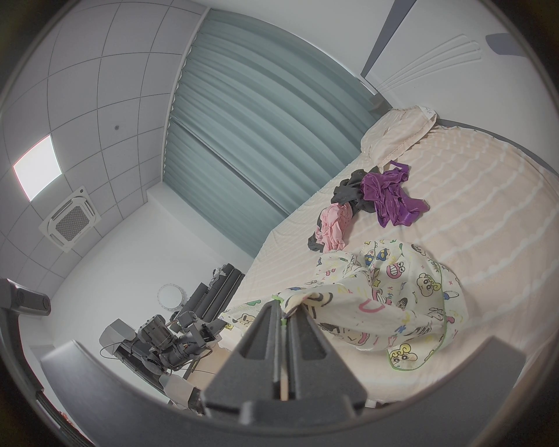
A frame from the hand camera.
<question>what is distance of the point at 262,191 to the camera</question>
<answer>2.11 m</answer>
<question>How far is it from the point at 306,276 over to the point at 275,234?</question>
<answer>1.12 m</answer>
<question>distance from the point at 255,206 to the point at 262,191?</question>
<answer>0.30 m</answer>
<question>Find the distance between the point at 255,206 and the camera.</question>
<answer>2.30 m</answer>
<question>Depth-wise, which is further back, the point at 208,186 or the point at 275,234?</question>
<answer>The point at 208,186</answer>
